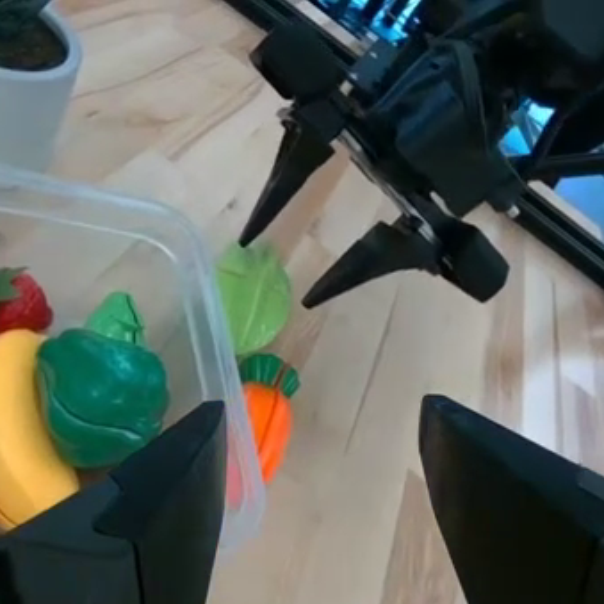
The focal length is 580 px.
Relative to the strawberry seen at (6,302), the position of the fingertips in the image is lower.
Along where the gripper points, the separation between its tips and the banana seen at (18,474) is 3.1 in.
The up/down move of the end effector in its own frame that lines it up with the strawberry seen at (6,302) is 0.9 in down.
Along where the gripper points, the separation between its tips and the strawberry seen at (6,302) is 5.6 in.
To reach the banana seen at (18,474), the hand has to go left.
